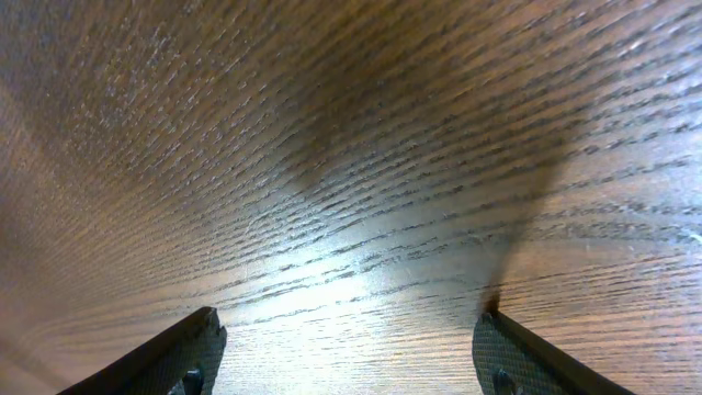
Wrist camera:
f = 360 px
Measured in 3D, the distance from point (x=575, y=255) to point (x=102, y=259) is 0.187 m.
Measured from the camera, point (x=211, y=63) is 0.081 m away.
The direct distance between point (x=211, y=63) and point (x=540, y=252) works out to 0.085 m.
